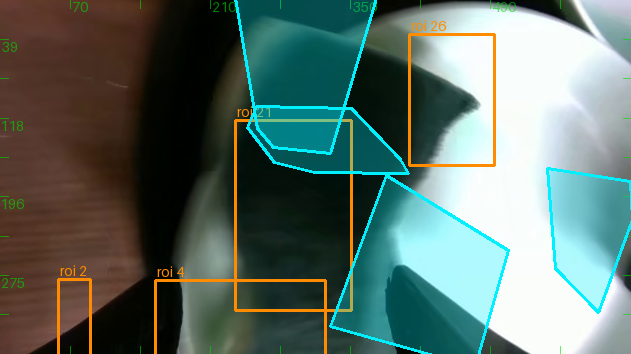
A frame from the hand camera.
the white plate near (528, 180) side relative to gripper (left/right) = right
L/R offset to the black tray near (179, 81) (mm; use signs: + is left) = 36
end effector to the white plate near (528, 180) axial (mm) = 49
